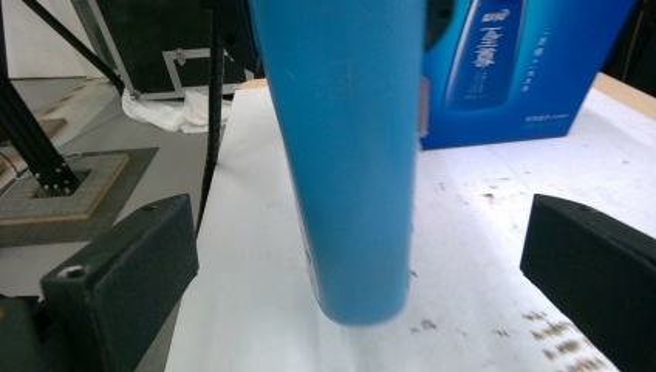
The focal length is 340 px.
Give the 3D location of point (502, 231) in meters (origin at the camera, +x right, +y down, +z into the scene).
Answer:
(0.139, 0.037, 0.266)

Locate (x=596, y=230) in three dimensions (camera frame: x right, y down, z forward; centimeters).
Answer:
(5.8, 1.0, 7.2)

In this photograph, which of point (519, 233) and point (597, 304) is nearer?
point (597, 304)

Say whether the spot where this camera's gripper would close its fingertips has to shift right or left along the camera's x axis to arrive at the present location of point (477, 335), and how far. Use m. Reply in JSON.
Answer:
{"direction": "right", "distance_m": 0.082}

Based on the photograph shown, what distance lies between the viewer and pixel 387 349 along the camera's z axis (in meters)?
0.20

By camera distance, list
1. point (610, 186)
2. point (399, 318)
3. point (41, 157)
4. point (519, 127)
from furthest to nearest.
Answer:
point (41, 157) → point (519, 127) → point (610, 186) → point (399, 318)

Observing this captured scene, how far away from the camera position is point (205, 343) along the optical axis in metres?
0.21

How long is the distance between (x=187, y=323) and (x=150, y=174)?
1.47 meters

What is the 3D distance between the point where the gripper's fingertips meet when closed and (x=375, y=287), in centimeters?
3.6

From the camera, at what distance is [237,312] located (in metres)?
0.22

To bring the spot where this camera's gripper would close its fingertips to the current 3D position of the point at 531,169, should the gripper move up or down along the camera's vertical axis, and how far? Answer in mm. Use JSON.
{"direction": "up", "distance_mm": 22}

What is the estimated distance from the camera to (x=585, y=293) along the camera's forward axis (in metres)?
0.07

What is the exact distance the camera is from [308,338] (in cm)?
20.7

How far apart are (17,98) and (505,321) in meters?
1.70

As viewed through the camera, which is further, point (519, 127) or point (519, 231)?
point (519, 127)

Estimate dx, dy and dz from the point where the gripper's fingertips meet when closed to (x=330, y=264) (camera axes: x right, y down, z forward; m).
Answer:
(-0.008, 0.022, 0.009)

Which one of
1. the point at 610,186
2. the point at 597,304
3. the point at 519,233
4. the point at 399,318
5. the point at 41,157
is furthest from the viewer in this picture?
the point at 41,157

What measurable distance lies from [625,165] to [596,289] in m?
0.35

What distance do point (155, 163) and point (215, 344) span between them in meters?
1.57

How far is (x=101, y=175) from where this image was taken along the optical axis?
4.932 feet

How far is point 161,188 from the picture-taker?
1.42m

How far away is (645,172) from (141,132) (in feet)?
6.66

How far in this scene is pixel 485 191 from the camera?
0.997ft

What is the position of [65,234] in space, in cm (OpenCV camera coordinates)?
(-95.7, 18.0, 122.0)

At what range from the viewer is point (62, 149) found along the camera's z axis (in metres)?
1.73

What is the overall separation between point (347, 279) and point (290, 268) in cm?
13.3

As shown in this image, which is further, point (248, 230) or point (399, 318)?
point (248, 230)
